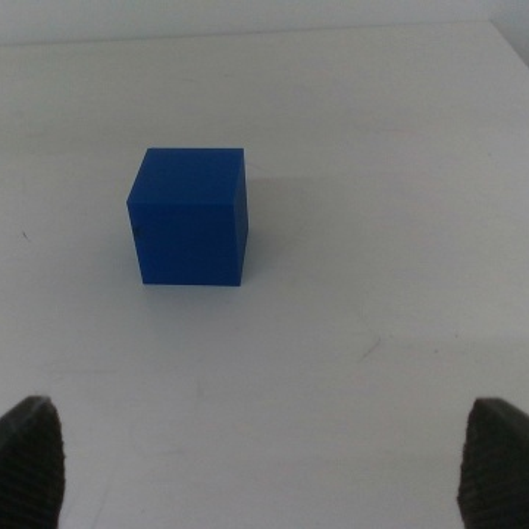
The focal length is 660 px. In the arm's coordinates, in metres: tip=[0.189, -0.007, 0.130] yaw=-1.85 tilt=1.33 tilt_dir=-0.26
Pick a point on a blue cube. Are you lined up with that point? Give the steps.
Blue cube: pixel (187, 216)
Going straight down, the gripper lands: below the picture
Offset right in the picture: about -0.030 m
Offset up in the picture: about 0.190 m
Picture right, in the arm's axes = (cos(yaw), sin(yaw)) = (cos(-1.85), sin(-1.85)) = (-0.276, -0.961)
Picture up, in the arm's axes = (-sin(yaw), cos(yaw)) = (0.961, -0.276)
Move = offset right * picture right + offset up * picture up = -0.030 * (-0.276, -0.961) + 0.190 * (0.961, -0.276) = (0.191, -0.024) m
Goal = tip + move = (0.189, -0.007) + (0.191, -0.024) = (0.380, -0.031) m
Distance to move = sqrt(0.191^2 + (-0.024)^2) = 0.193 m
Lined up (within 0.02 m)? 0.193 >= 0.02, so no
